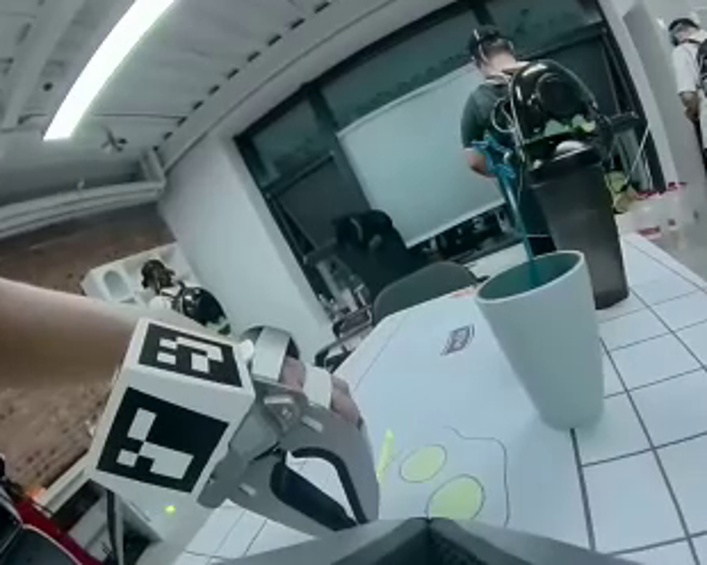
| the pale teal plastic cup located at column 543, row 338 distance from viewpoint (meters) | 0.189 |
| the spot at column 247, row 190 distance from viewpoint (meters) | 3.524 |
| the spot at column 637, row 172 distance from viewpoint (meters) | 2.389 |
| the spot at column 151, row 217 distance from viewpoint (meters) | 3.743 |
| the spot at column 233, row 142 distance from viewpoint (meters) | 3.657 |
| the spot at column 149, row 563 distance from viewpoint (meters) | 1.847 |
